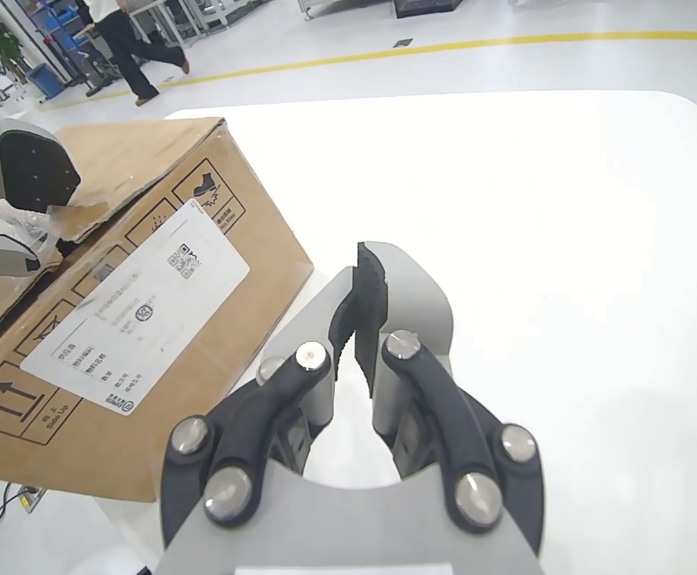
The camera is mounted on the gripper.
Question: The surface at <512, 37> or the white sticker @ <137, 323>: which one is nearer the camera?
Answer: The white sticker @ <137, 323>

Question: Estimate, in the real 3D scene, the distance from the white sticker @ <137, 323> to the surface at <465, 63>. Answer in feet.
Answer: 7.0 ft

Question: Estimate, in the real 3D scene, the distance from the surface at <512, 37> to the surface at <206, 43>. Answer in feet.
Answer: 12.2 ft

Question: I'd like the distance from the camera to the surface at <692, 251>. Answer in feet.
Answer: 0.7 ft

